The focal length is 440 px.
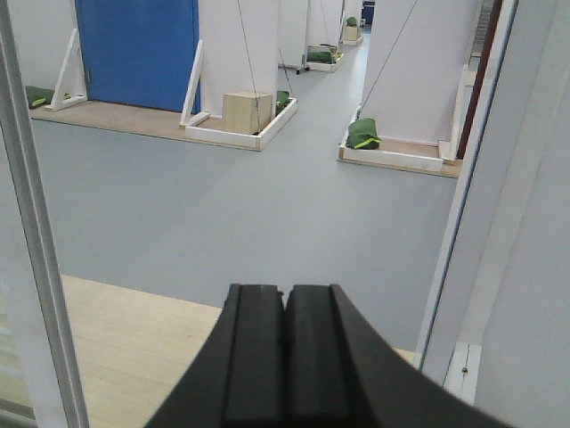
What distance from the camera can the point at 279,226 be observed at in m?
1.997

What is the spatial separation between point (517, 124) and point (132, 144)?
8.866 feet

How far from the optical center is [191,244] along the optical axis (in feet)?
5.978

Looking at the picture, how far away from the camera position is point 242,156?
2.745m

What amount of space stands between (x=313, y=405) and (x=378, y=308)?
1542mm

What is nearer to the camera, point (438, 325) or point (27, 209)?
point (438, 325)

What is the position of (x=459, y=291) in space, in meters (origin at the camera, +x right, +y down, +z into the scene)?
(0.212, 0.112, 0.538)

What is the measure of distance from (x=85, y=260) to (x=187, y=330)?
586 mm

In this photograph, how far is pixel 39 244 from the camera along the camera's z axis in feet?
2.368

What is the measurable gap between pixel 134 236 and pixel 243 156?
105.3 centimetres

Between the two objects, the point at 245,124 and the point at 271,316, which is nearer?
the point at 271,316

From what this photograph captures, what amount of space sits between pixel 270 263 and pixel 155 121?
75.96 inches

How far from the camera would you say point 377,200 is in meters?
2.290

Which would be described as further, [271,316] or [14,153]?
[14,153]

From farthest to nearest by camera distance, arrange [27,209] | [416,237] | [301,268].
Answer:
[416,237] > [301,268] > [27,209]

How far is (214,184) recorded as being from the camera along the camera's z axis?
236.6 cm

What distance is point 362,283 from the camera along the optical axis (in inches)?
65.34

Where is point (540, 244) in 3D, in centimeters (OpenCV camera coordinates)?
(28.5, 5.1, 49.6)

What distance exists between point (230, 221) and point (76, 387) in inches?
45.50

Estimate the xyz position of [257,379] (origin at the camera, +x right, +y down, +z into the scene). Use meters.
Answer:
(-0.004, 0.031, 0.077)

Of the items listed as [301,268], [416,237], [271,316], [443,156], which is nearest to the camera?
[271,316]

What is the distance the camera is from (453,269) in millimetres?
526

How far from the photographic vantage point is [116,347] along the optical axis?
1294 millimetres
